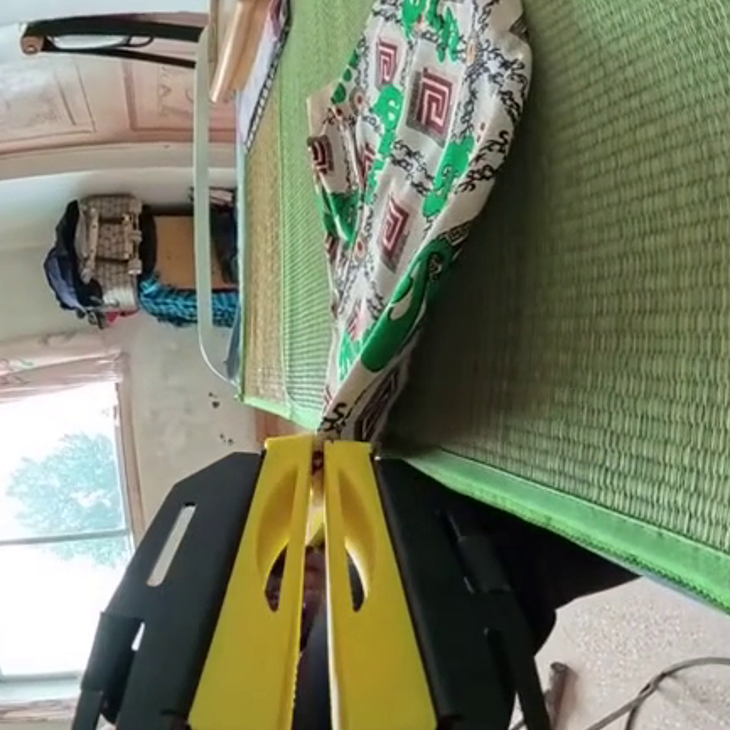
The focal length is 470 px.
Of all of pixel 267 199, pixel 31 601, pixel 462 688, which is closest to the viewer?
pixel 462 688

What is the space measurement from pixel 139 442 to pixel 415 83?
3.22 metres

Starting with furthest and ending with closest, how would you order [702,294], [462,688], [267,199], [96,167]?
[96,167] → [267,199] → [702,294] → [462,688]

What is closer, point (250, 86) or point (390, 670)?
point (390, 670)

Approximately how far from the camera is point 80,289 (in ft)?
6.82

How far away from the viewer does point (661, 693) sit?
669 millimetres

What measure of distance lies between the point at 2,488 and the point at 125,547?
1.08 m

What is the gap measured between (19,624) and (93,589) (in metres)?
0.80

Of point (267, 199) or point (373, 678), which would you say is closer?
point (373, 678)

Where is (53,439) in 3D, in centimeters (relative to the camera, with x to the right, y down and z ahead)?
(-225.8, 46.3, 292.3)

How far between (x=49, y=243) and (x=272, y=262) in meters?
2.77

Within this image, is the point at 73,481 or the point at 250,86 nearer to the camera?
the point at 250,86

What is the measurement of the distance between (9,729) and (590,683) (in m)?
4.37

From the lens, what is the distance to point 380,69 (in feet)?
1.26

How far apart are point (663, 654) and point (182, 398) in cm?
308.6

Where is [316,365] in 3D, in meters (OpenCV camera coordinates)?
(-0.060, -0.001, 0.580)

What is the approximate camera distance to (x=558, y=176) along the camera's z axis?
0.23 m

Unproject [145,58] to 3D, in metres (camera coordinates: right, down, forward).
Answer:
(-0.614, -0.948, 1.183)

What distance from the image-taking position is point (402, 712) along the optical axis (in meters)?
0.06

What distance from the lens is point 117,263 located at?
2.16 m

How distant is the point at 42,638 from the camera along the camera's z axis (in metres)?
2.91

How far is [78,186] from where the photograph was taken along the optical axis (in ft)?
6.62

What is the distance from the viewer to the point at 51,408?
2902 mm
